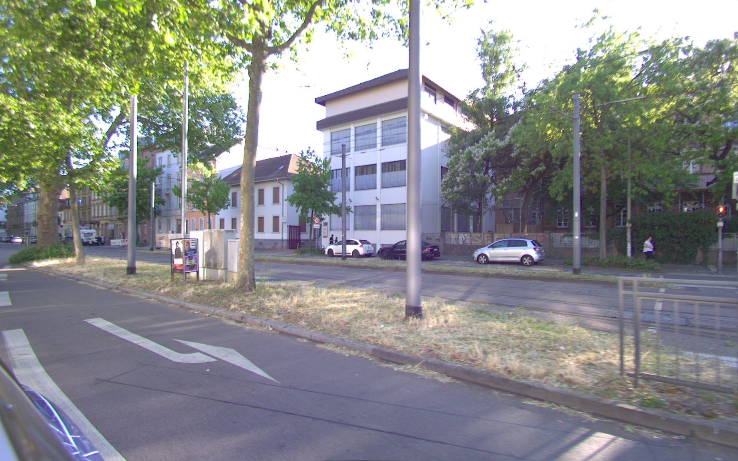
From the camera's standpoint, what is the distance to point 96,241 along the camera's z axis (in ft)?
217

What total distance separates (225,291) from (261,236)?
37.3 metres

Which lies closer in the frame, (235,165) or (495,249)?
(495,249)

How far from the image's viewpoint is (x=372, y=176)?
1403 inches

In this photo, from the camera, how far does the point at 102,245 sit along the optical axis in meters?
66.0

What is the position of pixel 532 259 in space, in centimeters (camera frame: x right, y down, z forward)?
(956, 164, 2166)

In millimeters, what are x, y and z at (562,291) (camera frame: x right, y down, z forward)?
(5848, 1784, 11273)

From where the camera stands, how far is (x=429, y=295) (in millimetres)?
10520

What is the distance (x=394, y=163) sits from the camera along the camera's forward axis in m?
34.0

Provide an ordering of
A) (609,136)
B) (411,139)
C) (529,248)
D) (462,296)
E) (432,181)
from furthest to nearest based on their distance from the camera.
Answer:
(432,181) → (529,248) → (609,136) → (462,296) → (411,139)

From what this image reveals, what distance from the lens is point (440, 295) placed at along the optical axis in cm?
1038

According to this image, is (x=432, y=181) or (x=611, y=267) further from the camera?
(x=432, y=181)

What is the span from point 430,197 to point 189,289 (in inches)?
1081

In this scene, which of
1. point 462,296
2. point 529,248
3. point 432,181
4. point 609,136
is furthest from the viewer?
point 432,181

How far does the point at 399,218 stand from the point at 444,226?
4097 mm

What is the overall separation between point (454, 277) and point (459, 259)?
12.7 metres

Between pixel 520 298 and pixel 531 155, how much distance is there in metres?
17.2

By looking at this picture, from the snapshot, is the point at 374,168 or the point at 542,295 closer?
the point at 542,295

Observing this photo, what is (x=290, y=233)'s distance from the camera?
43.1m

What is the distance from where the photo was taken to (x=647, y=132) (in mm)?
20315

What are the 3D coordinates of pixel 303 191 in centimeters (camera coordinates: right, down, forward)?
(-520, -320, 3348)

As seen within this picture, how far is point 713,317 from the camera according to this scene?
749cm

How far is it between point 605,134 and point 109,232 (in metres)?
82.1
